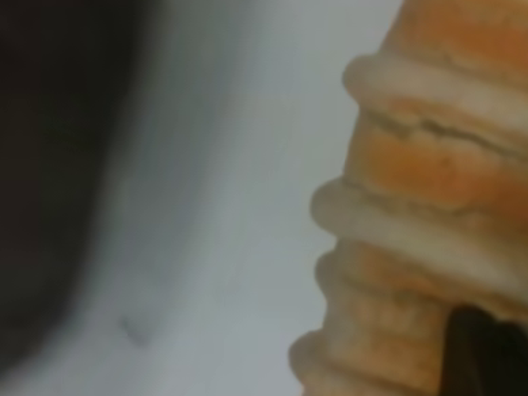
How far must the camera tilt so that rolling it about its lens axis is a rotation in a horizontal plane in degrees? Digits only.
17
